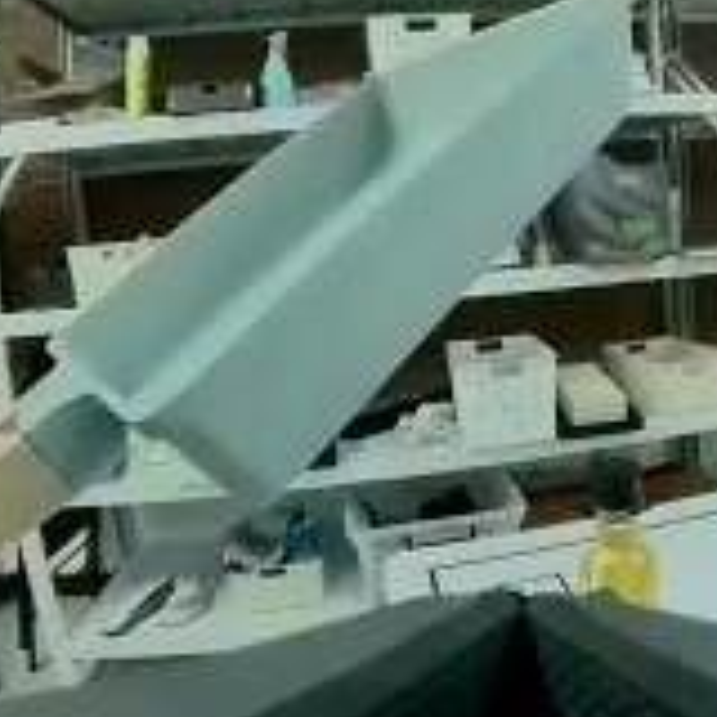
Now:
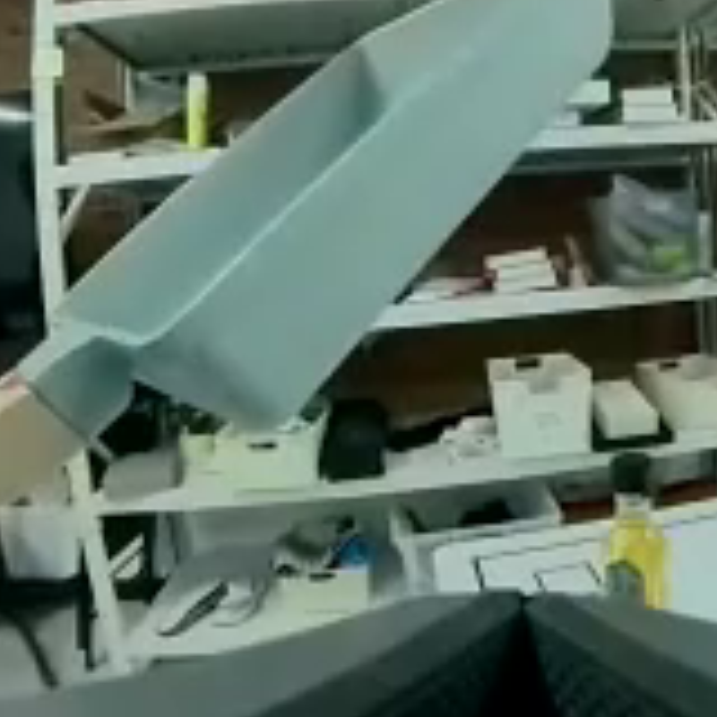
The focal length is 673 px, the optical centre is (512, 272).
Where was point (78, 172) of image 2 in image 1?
[11, 142]
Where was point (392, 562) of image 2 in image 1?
[346, 557]
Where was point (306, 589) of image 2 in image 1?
[258, 585]
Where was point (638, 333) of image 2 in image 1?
[605, 314]
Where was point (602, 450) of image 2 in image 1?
[569, 437]
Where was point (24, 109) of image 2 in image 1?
out of view
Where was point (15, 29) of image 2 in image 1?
out of view
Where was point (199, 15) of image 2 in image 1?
out of view
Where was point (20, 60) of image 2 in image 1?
out of view
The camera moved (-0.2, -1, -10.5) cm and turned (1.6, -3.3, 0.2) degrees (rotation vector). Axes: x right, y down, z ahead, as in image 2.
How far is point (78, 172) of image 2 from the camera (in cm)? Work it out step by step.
Match in image 1: (11, 142)
Lens distortion: too large to triangulate
Depth by eye ~ 159.0 cm
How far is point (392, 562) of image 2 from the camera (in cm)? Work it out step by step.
Match in image 1: (346, 557)
Lens distortion: too large to triangulate
Depth by eye ~ 201.4 cm
